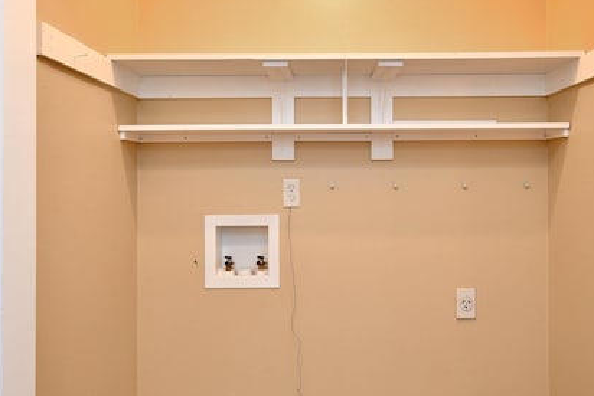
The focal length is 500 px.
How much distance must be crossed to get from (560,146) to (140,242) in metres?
1.81

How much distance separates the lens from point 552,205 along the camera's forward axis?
6.72ft

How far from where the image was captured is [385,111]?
2137mm

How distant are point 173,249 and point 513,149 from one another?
60.7 inches

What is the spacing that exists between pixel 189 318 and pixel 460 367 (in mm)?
1197

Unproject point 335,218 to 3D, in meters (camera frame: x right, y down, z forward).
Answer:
(0.17, 0.09, 2.17)

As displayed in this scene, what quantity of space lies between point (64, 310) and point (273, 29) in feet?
4.59

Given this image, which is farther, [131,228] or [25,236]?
[131,228]

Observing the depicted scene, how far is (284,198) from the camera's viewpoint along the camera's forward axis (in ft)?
7.12

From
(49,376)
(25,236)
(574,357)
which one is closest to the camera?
(25,236)

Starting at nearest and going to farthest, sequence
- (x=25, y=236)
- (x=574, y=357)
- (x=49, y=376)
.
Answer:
(x=25, y=236)
(x=49, y=376)
(x=574, y=357)

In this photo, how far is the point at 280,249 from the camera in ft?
7.14

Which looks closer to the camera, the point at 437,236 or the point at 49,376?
the point at 49,376

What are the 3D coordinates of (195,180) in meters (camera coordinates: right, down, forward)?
(-0.44, -0.07, 2.19)

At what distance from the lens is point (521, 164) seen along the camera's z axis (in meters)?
2.11

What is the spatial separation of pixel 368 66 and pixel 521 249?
1027 mm

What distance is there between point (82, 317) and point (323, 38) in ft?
4.79

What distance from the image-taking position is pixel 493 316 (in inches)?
82.9

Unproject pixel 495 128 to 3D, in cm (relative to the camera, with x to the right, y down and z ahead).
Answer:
(80, -28, 197)

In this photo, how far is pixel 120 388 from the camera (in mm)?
2001

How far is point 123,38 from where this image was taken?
81.0 inches

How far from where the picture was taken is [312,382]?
7.08 ft

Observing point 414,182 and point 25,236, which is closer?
point 25,236
